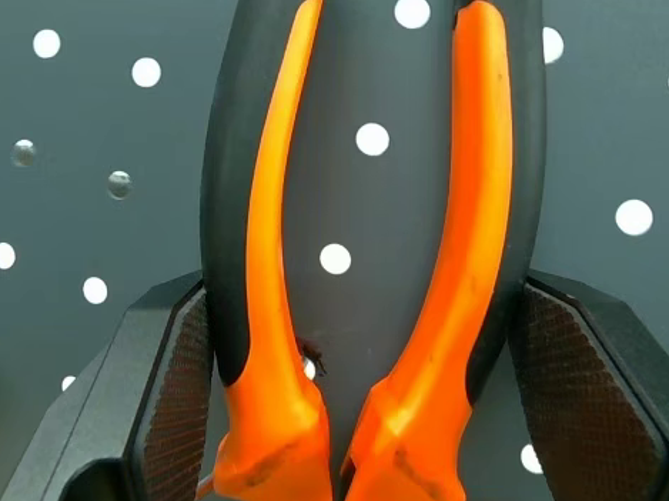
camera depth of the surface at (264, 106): 8.1 cm
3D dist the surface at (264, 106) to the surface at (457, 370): 4.9 cm
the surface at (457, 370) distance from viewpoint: 8.7 cm
